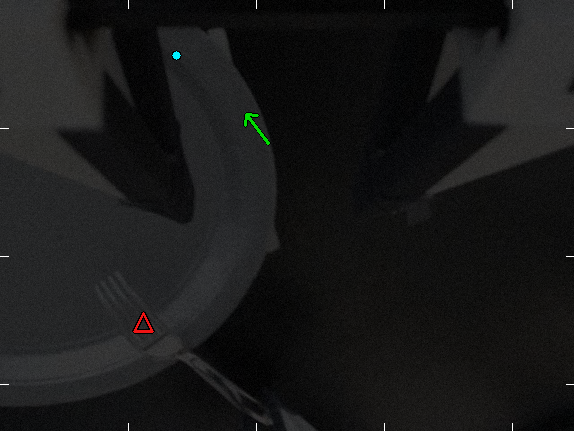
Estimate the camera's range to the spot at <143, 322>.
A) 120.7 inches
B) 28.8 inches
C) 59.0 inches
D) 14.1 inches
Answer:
D
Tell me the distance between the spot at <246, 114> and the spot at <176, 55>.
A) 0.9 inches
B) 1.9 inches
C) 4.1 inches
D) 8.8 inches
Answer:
B
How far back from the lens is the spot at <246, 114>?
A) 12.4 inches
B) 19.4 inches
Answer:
A
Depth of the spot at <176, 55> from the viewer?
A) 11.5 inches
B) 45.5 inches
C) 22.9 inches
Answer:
A
